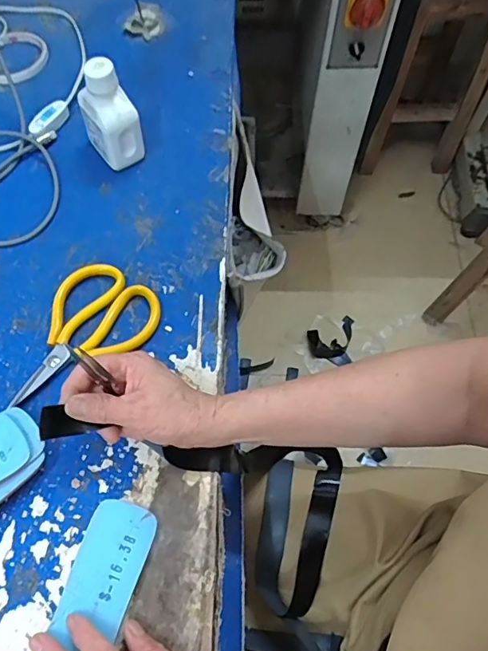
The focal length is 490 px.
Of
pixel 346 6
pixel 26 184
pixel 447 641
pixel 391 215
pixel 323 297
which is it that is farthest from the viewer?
pixel 391 215

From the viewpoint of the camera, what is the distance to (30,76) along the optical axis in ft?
2.137

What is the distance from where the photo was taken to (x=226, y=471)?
48.4 centimetres

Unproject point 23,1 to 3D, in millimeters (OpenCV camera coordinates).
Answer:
(-301, -427, 716)

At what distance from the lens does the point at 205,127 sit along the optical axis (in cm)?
60.6

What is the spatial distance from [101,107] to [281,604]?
54.4 centimetres

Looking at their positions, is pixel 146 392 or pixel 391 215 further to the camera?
pixel 391 215

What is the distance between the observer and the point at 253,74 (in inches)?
60.03

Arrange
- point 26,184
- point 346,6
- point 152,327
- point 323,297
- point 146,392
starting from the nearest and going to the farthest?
point 146,392 < point 152,327 < point 26,184 < point 346,6 < point 323,297

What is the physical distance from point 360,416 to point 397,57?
1.093m

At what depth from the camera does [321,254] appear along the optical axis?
1384mm

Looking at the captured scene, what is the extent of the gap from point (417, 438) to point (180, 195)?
349 millimetres

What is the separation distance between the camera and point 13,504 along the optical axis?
37.2cm

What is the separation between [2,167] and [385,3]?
2.376 ft

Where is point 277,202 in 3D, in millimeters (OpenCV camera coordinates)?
(82, -318, 1410)

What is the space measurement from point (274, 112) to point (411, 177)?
45.7cm

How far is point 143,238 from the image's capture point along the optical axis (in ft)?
1.717

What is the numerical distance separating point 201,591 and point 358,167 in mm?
1350

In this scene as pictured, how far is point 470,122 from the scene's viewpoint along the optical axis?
147.3 centimetres

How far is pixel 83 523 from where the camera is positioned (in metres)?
0.368

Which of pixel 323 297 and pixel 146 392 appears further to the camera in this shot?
pixel 323 297

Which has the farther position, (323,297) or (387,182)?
(387,182)

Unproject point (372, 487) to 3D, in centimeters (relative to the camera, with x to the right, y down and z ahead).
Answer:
(13.6, 17.5, 51.0)
